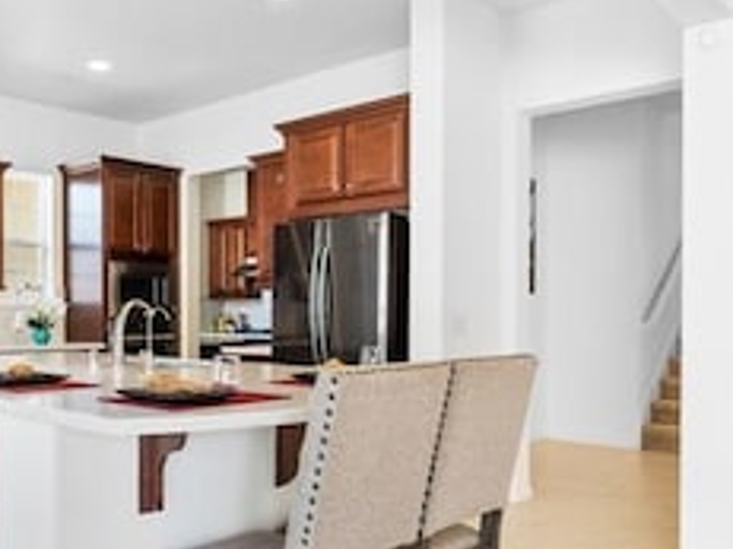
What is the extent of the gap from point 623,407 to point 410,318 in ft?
9.90

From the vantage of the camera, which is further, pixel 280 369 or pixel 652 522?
pixel 652 522

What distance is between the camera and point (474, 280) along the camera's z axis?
4580mm

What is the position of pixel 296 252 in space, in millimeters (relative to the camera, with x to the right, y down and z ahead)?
(-491, -128, 5043)

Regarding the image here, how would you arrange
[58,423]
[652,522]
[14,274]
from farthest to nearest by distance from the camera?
[14,274], [652,522], [58,423]

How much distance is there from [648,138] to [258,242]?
10.4 ft

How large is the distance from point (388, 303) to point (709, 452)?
1.68 metres

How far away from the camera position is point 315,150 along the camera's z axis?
520 centimetres

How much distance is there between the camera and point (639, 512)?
4683 millimetres

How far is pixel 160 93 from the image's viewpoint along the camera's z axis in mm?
6183

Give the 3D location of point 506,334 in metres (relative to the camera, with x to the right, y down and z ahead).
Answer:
(0.71, 0.36, 4.83)

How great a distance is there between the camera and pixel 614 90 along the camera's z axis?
15.3 feet

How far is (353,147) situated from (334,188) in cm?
27

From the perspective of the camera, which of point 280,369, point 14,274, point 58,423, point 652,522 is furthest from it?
point 14,274

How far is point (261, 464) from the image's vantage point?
2.40 m

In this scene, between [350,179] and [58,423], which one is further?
[350,179]

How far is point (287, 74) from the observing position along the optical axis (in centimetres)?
596

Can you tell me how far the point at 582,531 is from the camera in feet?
13.9

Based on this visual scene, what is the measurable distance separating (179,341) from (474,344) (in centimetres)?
313

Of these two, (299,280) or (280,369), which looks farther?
(299,280)

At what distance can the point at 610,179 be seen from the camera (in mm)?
6933

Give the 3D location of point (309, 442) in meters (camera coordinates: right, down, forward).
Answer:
(-0.14, 0.37, 1.76)

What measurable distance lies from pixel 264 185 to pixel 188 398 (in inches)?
159
